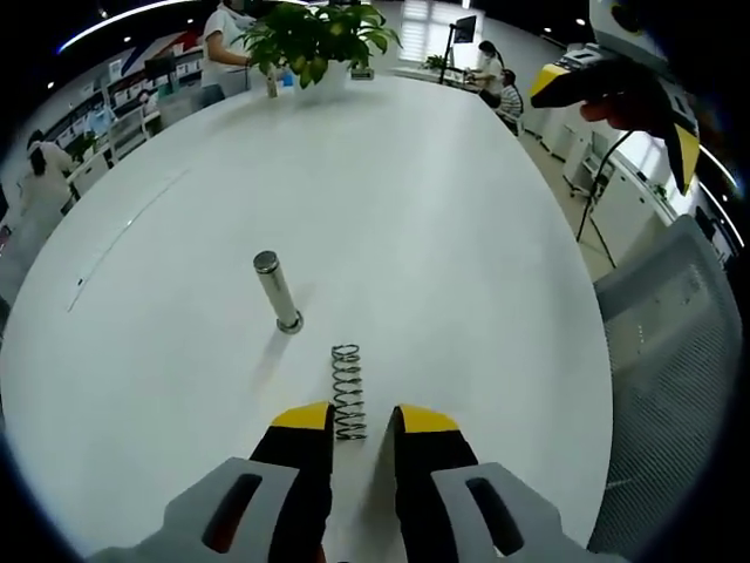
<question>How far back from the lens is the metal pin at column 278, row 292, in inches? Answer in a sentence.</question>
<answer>Along the camera's viewing axis, the metal pin at column 278, row 292 is 5 in out.</answer>
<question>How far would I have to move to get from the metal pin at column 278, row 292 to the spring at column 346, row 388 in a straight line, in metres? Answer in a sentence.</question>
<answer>The spring at column 346, row 388 lies at a distance from the metal pin at column 278, row 292 of about 0.06 m.</answer>
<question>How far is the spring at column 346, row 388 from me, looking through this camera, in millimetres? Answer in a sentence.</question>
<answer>The range from the camera to the spring at column 346, row 388 is 128 mm.</answer>
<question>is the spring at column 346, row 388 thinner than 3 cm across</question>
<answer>yes</answer>
